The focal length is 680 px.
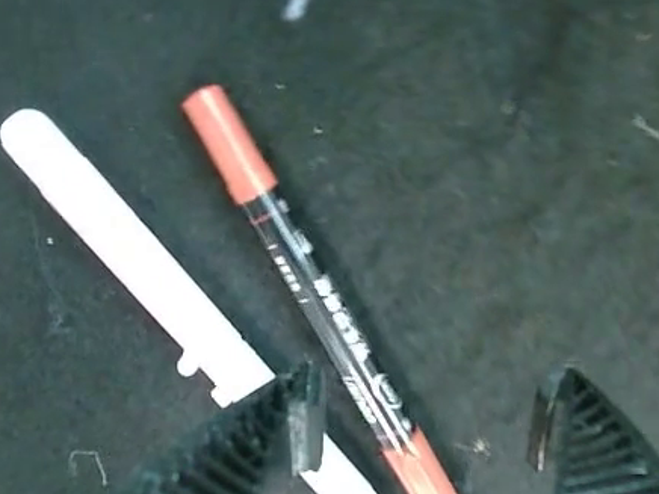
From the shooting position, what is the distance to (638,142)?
18.0cm

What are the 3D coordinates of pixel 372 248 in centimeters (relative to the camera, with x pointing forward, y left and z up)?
(18.4, -1.2, 0.0)

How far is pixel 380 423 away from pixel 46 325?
0.095 metres

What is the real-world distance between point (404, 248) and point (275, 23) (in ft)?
0.215

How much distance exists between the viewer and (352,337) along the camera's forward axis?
0.186 m

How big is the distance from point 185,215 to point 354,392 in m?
0.067

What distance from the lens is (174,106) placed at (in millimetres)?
174

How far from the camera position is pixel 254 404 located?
0.118 meters

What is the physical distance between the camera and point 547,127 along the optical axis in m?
0.178

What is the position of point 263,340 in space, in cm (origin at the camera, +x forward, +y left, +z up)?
(19.1, 1.8, -2.6)

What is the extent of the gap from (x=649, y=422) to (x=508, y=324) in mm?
55

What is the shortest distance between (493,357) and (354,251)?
2.00 inches

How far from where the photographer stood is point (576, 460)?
0.331ft

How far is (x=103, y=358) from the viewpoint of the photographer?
18.9 cm

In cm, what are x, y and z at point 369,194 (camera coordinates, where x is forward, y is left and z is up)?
(18.1, -1.1, 1.4)

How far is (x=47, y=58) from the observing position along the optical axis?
0.556ft

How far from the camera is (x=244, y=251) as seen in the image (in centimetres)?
18.4

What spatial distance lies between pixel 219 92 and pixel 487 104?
2.64 inches
